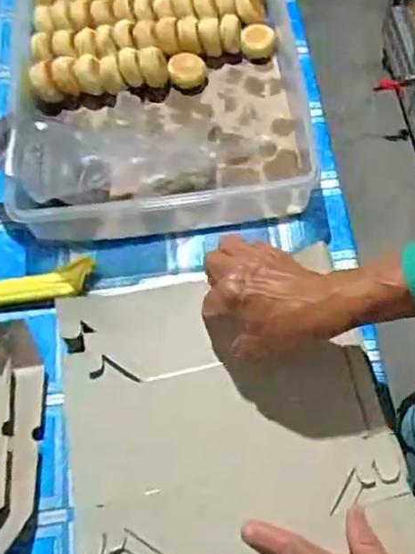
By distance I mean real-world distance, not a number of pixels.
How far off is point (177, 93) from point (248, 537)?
44.5 centimetres

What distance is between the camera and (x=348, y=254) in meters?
0.568

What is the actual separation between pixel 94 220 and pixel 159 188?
0.084m

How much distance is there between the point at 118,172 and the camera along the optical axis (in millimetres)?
583

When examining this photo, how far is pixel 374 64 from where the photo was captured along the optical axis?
1608mm

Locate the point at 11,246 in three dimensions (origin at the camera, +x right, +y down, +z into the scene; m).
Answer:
(-0.181, -0.030, 0.605)

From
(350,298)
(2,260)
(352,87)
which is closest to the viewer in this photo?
(350,298)

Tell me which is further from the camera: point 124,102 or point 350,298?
point 124,102

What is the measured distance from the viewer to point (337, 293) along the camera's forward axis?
424 millimetres

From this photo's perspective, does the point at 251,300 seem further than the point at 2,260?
No

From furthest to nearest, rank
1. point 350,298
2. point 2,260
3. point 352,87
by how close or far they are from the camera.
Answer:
point 352,87, point 2,260, point 350,298

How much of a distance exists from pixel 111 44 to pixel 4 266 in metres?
0.265

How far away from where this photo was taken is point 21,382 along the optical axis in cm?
52.9

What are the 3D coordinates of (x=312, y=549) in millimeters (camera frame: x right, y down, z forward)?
(77, 198, 438)

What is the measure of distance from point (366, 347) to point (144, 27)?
0.415 meters

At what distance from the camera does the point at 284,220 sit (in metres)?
0.588

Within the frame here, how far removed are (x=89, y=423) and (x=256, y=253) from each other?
19.2cm

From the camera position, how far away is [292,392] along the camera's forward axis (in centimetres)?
47.2

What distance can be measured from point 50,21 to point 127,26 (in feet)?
0.272

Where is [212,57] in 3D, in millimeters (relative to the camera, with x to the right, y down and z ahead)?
(9, -245, 681)

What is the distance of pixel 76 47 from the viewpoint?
673mm

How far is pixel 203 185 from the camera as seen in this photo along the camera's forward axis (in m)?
0.609
